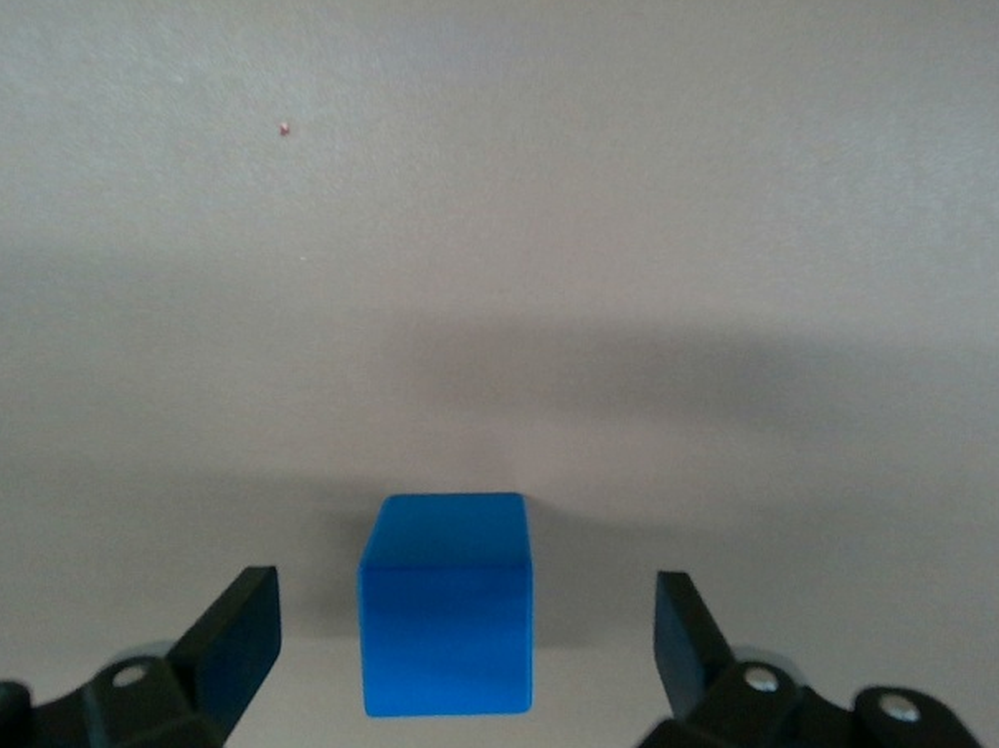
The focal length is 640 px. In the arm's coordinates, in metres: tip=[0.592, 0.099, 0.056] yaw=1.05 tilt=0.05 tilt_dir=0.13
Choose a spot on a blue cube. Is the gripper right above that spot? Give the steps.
Blue cube: pixel (448, 603)
Going straight down, the gripper lands at: (475, 557)
Offset right in the image ≈ -0.008 m
Offset up in the image ≈ -0.012 m
Image right, in the arm's axes = (cos(yaw), sin(yaw)) = (cos(1.05), sin(1.05)) = (0.498, 0.867)
Image up, in the arm's axes = (-sin(yaw), cos(yaw)) = (-0.867, 0.498)
Move = offset right × image right + offset up × image up = -0.008 × (0.498, 0.867) + (-0.012) × (-0.867, 0.498) = (0.006, -0.013) m
New position = tip + move = (0.592, 0.099) + (0.006, -0.013) = (0.598, 0.086) m
Length of the move = √(0.006² + (-0.013)²) = 0.014 m
Lined up (within 0.02 m)? 0.014 < 0.02, so yes
